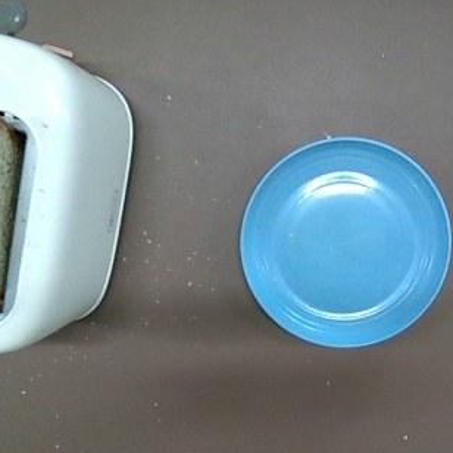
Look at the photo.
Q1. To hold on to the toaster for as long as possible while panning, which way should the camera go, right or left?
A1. left

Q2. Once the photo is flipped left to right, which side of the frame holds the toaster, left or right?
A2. right

